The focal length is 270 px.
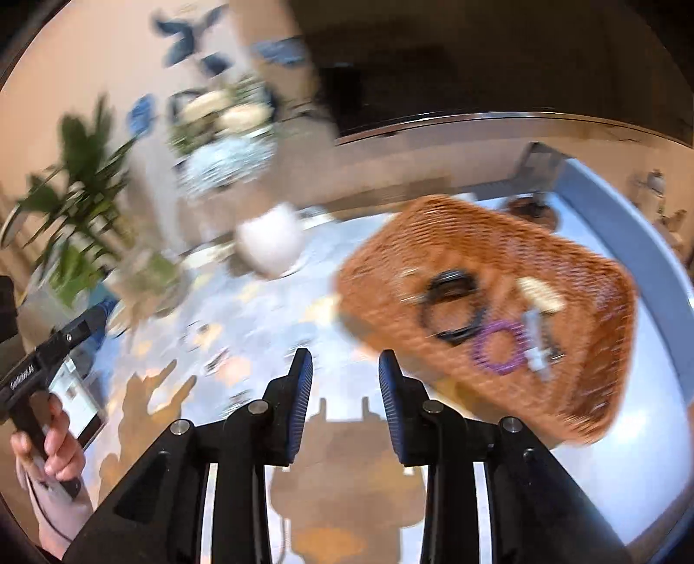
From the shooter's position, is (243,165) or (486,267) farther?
(486,267)

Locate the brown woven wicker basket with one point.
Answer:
[577, 391]

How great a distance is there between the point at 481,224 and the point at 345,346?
8.43 inches

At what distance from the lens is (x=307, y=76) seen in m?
0.286

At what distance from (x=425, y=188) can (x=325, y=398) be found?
0.354 meters

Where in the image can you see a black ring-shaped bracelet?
(451, 310)

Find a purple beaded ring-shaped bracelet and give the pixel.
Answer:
[499, 347]

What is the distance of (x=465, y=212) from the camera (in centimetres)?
29.3

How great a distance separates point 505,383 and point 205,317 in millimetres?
430

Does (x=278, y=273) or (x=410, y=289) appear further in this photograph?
(x=278, y=273)

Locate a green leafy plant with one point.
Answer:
(83, 182)

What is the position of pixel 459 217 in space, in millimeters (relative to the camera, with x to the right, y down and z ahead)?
(140, -88, 302)

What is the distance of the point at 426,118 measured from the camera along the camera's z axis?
0.251m

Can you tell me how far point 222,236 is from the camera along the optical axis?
0.493 meters

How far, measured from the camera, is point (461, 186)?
1.291 feet

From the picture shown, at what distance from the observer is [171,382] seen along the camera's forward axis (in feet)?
1.092

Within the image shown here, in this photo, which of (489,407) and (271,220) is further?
(271,220)

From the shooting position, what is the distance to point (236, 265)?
0.462m

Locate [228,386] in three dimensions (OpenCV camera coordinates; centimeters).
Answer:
(-15.1, 12.5, 30.1)

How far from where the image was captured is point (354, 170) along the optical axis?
41.2 centimetres

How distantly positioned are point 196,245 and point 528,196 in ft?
2.134

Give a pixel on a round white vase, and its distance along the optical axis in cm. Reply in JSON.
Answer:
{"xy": [271, 243], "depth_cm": 34.4}
